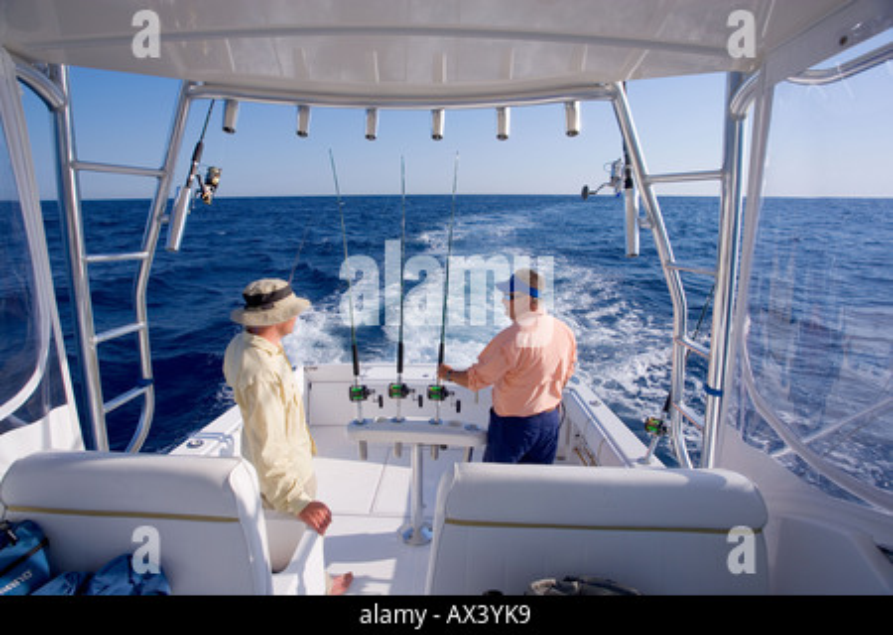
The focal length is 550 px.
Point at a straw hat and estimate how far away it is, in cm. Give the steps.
Pixel: (268, 302)
Endpoints: (231, 314), (308, 300)
Apparent size = sqrt((308 - 231)**2 + (314 - 300)**2) = 78 px
True size ~ 31.2 cm
Distance from the camera = focal length * true size / apparent size = 550 * 31.2 / 78 = 220.0 cm
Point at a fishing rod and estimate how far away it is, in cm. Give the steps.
Pixel: (356, 387)
Endpoints: (330, 149), (362, 421)
Apparent size = sqrt((362 - 330)**2 + (421 - 149)**2) = 274 px
True size ~ 144.9 cm
Distance from the camera = focal length * true size / apparent size = 550 * 144.9 / 274 = 290.9 cm
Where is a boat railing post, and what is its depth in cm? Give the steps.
Pixel: (725, 272)
Endpoints: (709, 467), (741, 74)
Apparent size = sqrt((741 - 709)**2 + (467 - 74)**2) = 394 px
True size ~ 176.8 cm
Distance from the camera = focal length * true size / apparent size = 550 * 176.8 / 394 = 246.8 cm
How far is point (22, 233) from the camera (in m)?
2.249
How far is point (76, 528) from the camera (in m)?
1.703
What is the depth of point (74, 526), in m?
1.703
